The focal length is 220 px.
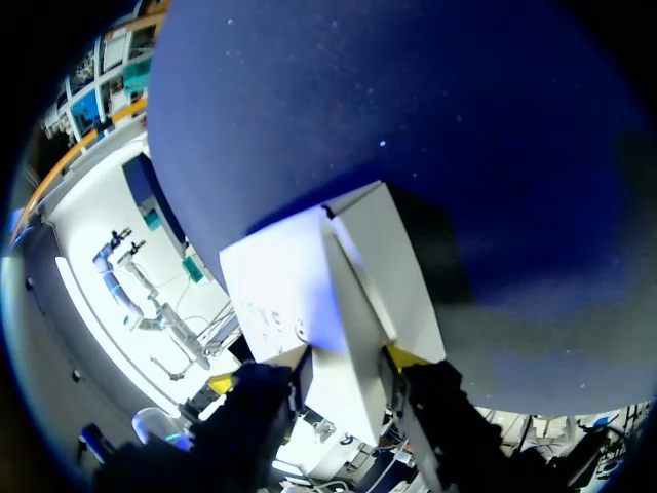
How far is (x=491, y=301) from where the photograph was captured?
0.313 feet

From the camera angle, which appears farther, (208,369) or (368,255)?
(208,369)

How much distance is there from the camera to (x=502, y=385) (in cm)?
12.7

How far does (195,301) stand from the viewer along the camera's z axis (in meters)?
2.49

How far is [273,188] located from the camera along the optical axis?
148 mm

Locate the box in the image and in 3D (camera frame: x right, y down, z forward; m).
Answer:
(354, 298), at (0.005, 0.015, 0.090)

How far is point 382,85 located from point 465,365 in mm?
192

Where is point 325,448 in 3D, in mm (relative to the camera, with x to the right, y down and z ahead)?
(-309, 3255, 2741)

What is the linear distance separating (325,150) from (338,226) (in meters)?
0.05

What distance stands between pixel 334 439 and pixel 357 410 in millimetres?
4191

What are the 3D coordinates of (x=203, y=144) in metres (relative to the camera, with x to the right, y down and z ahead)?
(-0.153, -0.131, 0.172)

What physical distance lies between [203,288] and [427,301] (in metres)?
3.21

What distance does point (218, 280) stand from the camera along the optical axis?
620 millimetres

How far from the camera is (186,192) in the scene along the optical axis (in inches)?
12.43

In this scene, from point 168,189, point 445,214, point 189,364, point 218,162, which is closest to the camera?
point 445,214

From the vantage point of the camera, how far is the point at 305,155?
0.11 meters

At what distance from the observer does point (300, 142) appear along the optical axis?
0.11 m

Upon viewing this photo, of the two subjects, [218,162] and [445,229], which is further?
[218,162]
